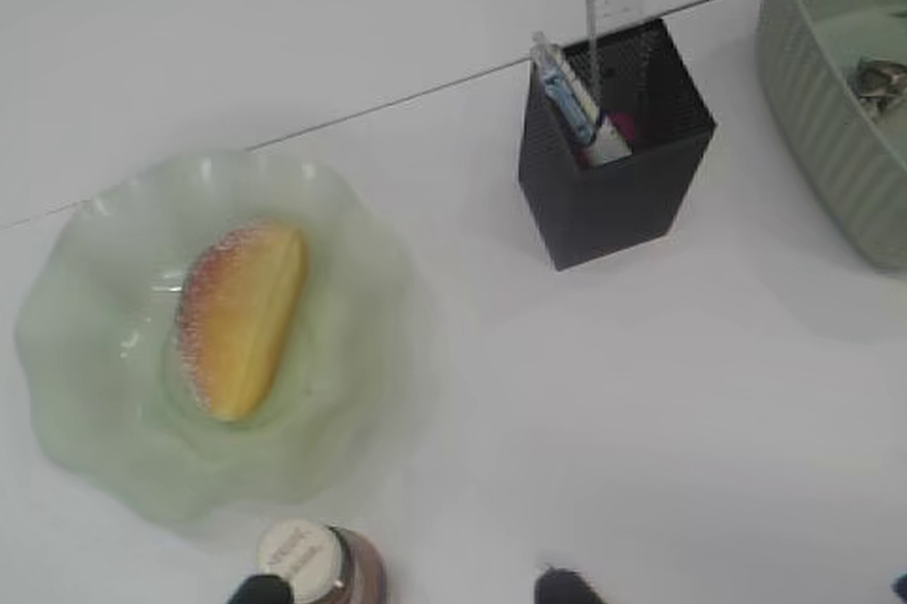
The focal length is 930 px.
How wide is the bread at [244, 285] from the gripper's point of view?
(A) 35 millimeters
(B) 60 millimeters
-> B
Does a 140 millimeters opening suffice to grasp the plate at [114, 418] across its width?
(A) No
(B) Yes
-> A
